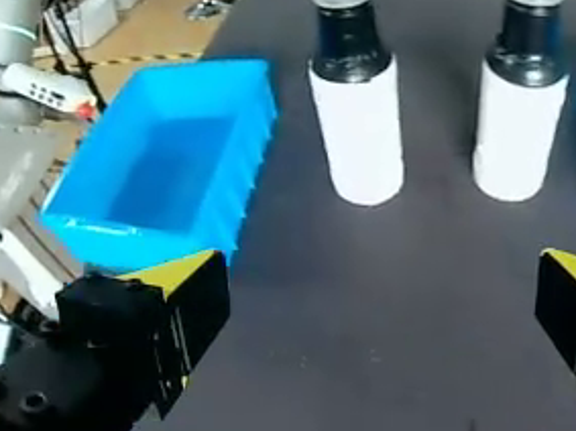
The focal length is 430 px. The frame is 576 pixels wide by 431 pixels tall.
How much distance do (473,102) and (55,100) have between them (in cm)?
60.2

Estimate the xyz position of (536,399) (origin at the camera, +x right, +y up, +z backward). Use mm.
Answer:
(150, -134, -236)

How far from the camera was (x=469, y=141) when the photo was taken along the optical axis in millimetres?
388

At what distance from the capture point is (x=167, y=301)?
0.315 ft

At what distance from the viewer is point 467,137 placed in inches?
15.50

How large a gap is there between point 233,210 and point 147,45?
2332mm

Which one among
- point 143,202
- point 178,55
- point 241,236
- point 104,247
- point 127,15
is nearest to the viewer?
point 104,247

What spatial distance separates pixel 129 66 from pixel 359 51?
2.287 meters

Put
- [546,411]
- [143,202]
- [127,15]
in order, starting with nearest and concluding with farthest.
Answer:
[546,411] < [143,202] < [127,15]

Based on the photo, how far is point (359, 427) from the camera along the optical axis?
10.30 inches

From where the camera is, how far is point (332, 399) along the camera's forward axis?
0.278m

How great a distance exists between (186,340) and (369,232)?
0.882 ft

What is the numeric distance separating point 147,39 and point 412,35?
7.434 ft

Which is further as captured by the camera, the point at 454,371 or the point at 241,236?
the point at 241,236

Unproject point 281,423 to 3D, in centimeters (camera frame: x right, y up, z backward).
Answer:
(-1.3, -14.5, -27.5)

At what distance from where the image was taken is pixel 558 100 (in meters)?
0.253

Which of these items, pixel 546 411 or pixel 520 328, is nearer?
pixel 546 411

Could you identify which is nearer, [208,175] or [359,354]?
[359,354]

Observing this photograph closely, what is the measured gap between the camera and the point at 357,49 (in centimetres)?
26.1

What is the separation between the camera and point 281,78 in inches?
20.38

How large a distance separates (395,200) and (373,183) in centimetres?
3.1

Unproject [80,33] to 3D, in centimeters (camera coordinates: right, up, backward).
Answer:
(-146.8, 107.8, -248.3)

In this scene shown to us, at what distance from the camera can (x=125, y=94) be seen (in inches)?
17.37
